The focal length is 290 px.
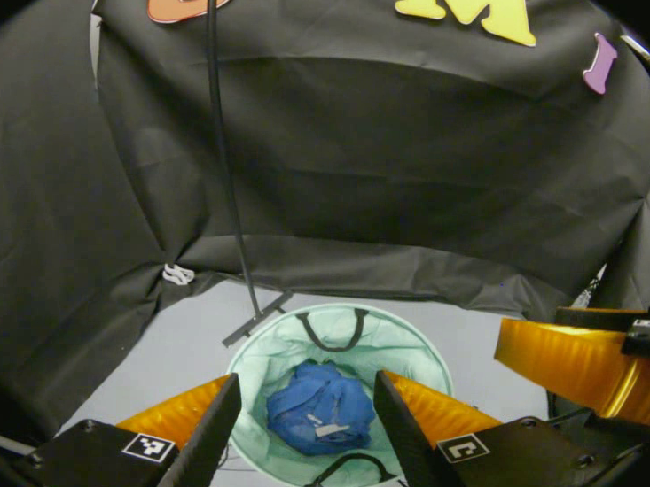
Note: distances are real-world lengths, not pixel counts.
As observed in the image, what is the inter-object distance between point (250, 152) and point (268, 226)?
0.265 meters

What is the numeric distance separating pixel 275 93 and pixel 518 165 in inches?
23.51

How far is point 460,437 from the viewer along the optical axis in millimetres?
67

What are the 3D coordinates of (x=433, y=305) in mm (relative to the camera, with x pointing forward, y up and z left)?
(947, -251, -393)

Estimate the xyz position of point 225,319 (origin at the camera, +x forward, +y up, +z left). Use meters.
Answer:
(0.914, -0.299, 0.347)

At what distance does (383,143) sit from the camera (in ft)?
1.953

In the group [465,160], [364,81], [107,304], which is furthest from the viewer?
[107,304]

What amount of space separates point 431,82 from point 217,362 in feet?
3.497

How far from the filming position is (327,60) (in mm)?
465

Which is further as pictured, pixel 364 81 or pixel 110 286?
pixel 110 286

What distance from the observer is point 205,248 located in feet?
3.014

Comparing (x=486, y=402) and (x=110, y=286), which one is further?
(x=110, y=286)

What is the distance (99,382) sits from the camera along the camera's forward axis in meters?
0.748

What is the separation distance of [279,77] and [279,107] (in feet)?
0.267

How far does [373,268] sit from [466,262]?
32.7 centimetres

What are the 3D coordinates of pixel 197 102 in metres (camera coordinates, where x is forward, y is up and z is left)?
(0.564, 0.400, 0.307)

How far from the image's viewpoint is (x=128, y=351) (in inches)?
33.07

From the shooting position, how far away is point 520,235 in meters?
0.704

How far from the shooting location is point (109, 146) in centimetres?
59.0

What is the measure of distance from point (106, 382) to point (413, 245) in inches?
50.99

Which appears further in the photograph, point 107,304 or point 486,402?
point 107,304

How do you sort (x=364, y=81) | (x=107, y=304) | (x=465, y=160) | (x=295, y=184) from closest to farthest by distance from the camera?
(x=364, y=81) < (x=465, y=160) < (x=295, y=184) < (x=107, y=304)

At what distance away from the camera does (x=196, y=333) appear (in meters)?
0.881
